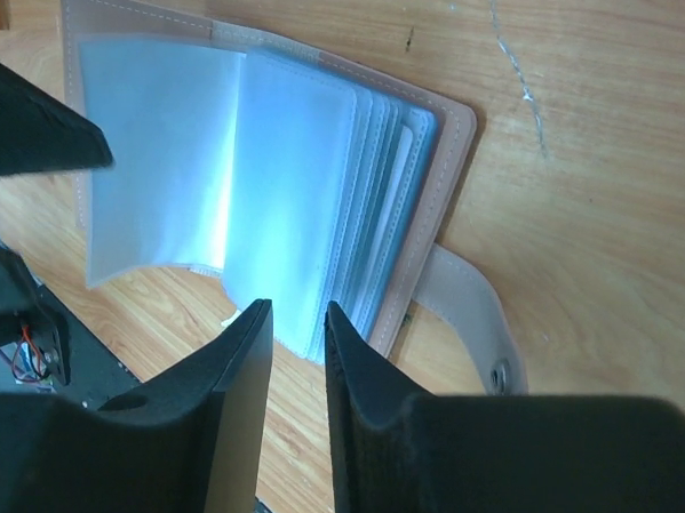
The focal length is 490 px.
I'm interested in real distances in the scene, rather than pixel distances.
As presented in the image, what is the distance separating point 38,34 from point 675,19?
1.081 ft

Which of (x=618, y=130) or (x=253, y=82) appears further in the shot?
(x=253, y=82)

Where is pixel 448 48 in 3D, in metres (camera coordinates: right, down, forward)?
(0.028, -0.056, 0.132)

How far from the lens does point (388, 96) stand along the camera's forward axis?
5.32 inches

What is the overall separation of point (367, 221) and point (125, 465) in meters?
0.112

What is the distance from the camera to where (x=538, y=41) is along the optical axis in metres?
0.118

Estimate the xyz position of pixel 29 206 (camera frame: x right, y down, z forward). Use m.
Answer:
(-0.257, -0.041, 0.386)

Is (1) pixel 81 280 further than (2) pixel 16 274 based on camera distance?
Yes

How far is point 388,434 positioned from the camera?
1.60 inches

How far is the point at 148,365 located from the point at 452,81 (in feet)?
0.879

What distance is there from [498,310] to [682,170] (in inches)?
2.11

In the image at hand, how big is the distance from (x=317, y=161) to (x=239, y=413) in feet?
0.277

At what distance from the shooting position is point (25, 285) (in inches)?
3.96

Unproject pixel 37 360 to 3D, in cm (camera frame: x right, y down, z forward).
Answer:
(-28.6, 9.8, 44.5)

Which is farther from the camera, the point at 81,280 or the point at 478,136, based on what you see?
the point at 81,280

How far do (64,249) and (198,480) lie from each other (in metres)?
0.356

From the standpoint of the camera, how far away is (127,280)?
0.301 meters

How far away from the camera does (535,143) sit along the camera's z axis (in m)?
0.125

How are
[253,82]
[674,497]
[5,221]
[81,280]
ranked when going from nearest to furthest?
[674,497]
[253,82]
[81,280]
[5,221]

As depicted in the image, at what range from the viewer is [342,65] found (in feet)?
0.506

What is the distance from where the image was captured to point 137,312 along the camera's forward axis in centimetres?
30.4

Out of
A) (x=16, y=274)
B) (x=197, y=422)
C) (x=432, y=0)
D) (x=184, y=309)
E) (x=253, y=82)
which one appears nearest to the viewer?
(x=197, y=422)

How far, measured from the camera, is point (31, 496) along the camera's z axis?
0.031 meters
